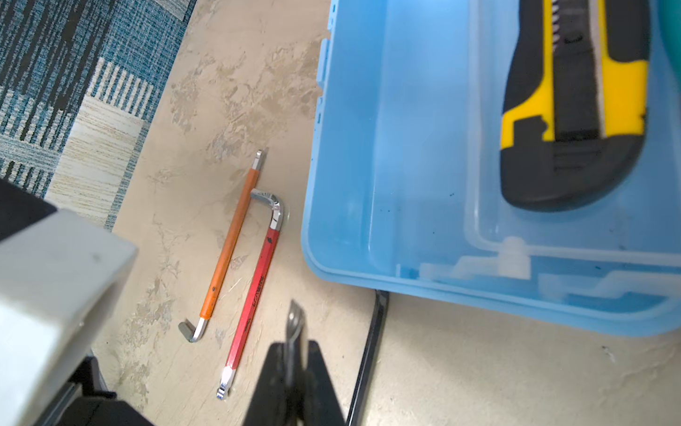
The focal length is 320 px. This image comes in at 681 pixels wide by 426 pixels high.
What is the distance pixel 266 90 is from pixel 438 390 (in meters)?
0.316

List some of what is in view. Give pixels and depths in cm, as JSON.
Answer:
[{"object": "yellow-black utility knife", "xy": [573, 52], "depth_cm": 12.0}, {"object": "orange hex key", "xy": [228, 247], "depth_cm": 32.8}, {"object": "light-blue case", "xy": [408, 101], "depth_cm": 25.4}, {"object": "red hex key", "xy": [255, 291], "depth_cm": 29.4}]

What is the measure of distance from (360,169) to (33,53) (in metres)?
0.583

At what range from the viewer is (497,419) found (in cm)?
19.3

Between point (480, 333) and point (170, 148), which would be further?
point (170, 148)

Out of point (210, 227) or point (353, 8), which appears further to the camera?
point (210, 227)

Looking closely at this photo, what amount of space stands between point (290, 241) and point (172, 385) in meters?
0.214

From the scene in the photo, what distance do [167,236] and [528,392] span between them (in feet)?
1.356

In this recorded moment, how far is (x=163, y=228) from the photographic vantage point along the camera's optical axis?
0.430 metres

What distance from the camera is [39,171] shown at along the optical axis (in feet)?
1.559

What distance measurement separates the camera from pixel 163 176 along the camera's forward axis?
46.1 centimetres

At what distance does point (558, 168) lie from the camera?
0.116 meters

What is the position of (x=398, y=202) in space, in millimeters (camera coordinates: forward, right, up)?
(242, 41, 8)

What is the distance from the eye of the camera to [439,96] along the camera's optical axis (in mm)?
242

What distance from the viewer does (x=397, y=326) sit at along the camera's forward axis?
0.230m

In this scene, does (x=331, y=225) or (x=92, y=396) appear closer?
(x=92, y=396)

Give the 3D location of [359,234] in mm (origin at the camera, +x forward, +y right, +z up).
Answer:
(239, 12, -14)

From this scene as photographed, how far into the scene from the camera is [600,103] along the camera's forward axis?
0.371 ft
